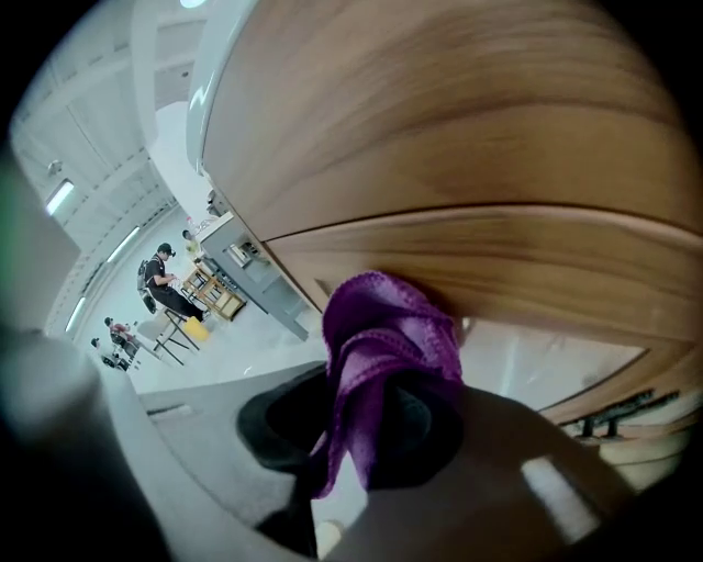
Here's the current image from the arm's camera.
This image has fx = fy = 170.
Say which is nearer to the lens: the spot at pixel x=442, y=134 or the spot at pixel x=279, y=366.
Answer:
The spot at pixel x=442, y=134, by the look of it.
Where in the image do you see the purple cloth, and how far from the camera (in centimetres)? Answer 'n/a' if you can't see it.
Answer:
x=391, y=346, 9.1 centimeters
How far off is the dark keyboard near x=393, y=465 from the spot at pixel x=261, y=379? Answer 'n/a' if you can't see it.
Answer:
n/a
